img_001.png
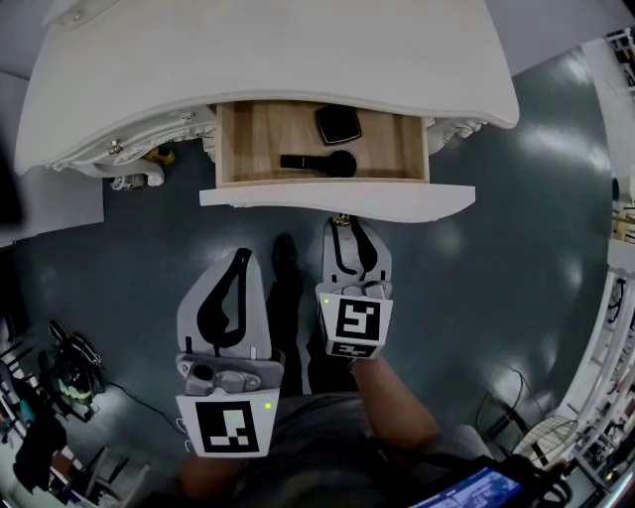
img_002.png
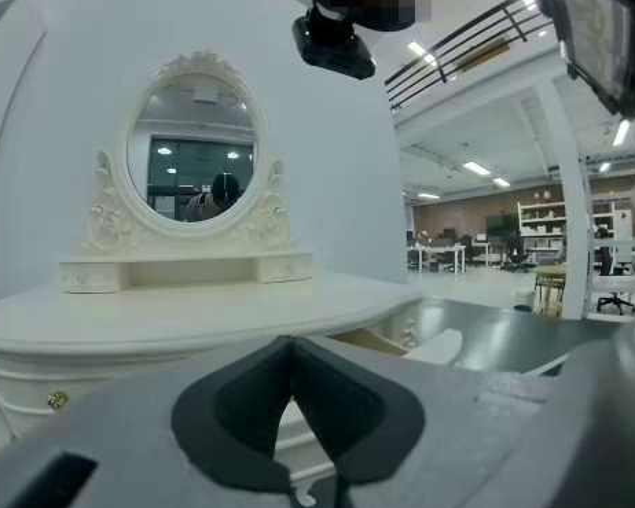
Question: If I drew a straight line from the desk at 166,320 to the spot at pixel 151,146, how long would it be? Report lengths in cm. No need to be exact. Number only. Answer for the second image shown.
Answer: 59

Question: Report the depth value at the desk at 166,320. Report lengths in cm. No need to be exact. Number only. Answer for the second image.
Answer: 27

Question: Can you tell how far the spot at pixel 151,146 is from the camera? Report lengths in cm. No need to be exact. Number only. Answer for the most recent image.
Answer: 49

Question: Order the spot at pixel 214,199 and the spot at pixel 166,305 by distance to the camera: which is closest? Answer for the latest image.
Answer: spot at pixel 166,305

